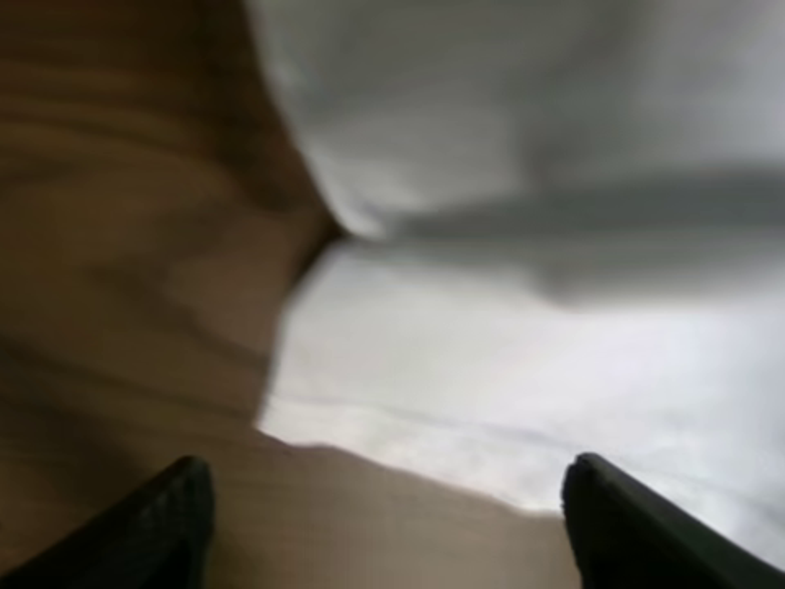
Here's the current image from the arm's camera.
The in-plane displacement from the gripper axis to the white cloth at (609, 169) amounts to 5.3 centimetres to the right and 4.4 centimetres up.
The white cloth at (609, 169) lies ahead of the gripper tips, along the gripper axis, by 5.6 centimetres.
